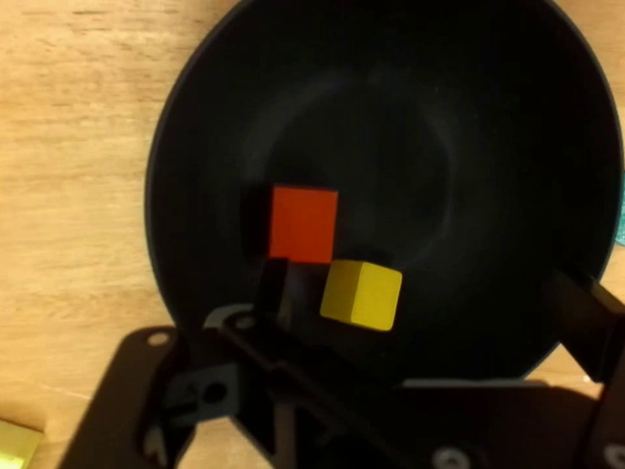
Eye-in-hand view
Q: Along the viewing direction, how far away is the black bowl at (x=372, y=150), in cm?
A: Roughly 22.0 cm.
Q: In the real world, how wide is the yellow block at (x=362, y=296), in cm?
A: Roughly 3.4 cm.
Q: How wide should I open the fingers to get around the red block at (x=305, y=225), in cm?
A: Roughly 2.8 cm.
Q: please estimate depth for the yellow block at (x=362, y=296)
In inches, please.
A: Roughly 8.2 in.
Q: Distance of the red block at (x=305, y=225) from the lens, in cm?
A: Roughly 20.4 cm.
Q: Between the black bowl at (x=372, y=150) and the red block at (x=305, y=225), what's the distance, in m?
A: Roughly 0.049 m.
